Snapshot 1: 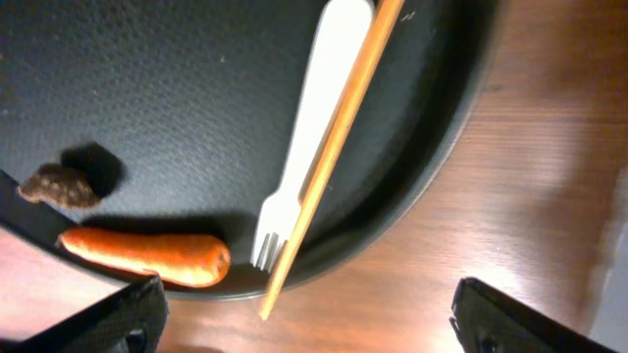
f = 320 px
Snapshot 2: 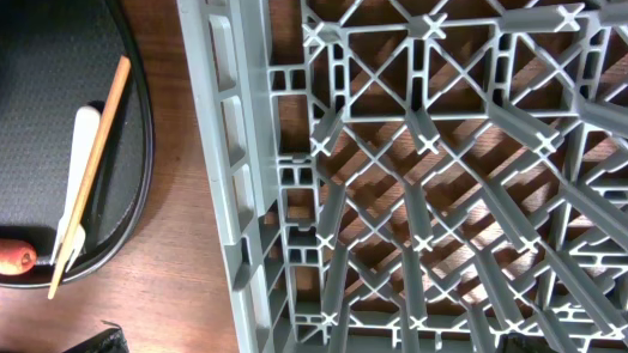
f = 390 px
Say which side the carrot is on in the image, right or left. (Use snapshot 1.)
left
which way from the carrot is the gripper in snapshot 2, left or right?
right
